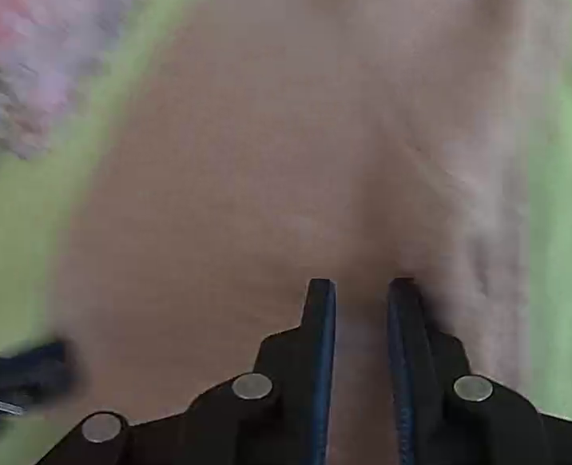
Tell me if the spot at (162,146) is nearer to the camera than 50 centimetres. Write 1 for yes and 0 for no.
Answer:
1
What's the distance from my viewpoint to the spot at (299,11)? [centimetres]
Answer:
That's 22.6 centimetres.
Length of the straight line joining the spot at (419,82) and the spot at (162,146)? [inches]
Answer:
That's roughly 4.9 inches.
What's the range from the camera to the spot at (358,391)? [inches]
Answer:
5.2 inches from the camera.
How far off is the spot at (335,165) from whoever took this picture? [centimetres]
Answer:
The spot at (335,165) sits about 16.2 centimetres away.
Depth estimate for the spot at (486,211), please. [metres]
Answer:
Its depth is about 0.128 metres.
